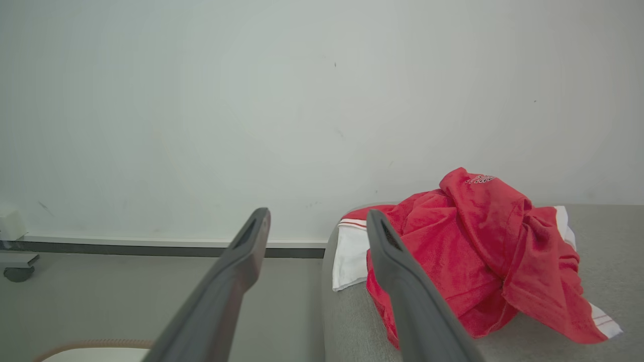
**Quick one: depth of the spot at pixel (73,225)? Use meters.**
That's 0.767 metres.

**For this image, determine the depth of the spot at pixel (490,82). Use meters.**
Somewhere near 0.620 metres.

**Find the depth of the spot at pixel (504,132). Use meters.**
Approximately 0.681 metres.

